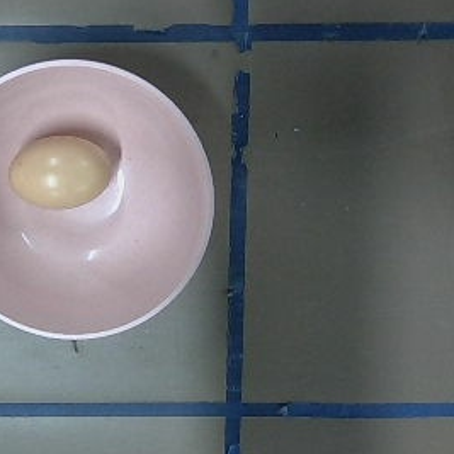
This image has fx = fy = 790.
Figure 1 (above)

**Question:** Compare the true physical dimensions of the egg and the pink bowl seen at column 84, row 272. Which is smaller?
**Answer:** The egg

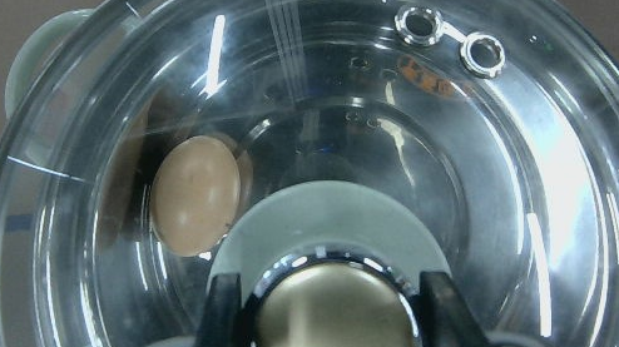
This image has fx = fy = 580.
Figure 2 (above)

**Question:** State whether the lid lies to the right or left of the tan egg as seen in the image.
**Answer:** Right

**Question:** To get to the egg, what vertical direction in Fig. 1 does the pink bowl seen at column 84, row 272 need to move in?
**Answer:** Up

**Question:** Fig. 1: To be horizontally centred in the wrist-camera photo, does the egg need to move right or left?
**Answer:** Right

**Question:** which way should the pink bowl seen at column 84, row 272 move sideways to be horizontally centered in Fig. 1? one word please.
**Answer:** Right

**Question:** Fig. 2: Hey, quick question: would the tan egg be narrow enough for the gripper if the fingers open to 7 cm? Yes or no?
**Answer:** Yes

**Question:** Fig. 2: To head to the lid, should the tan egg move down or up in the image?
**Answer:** Up

